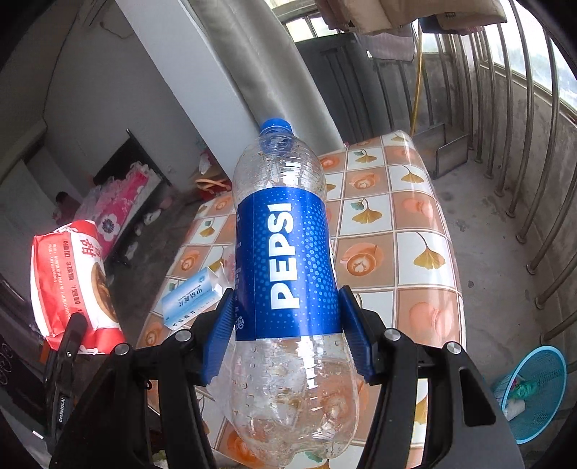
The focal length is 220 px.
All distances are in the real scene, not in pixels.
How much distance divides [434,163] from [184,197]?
2229 mm

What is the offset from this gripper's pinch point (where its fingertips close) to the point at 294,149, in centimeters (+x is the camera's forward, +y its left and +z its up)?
(1.5, -0.5, 9.7)

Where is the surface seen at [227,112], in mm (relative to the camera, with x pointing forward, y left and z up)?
(847, 260, 560)

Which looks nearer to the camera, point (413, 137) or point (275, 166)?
point (275, 166)

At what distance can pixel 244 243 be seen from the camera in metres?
0.120

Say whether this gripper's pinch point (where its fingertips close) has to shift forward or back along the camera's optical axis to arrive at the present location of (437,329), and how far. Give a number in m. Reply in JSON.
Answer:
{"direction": "forward", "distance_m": 0.076}

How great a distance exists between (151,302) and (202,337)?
1.570m

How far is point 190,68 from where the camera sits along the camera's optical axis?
677 mm

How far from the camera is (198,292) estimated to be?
0.378 meters

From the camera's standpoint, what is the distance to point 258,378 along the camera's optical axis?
0.275ft

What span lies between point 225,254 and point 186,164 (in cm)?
185.2

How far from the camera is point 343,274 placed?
0.324m

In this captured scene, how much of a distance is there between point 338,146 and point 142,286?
1655 millimetres

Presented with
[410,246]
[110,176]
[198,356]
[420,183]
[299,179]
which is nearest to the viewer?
[198,356]

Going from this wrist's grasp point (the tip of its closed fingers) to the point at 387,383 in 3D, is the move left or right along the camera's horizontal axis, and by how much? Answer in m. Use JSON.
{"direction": "right", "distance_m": 0.030}

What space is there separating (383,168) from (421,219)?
7.03 inches

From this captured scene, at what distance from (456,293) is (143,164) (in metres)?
2.635

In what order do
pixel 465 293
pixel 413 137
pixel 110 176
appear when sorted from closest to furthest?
pixel 465 293, pixel 413 137, pixel 110 176

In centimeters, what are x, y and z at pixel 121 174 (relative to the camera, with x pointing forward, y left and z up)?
(204.7, 197.7, 77.1)

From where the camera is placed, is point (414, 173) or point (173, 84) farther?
point (173, 84)

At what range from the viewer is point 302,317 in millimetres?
96

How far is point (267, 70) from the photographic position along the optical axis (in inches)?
26.41

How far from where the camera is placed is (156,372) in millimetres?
61

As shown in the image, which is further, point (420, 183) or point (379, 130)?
point (379, 130)

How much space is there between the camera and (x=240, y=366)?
9.1 cm

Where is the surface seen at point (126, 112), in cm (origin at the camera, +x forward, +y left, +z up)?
(152.5, 161.4, 126.7)

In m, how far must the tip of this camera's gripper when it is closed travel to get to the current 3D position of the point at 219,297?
0.291
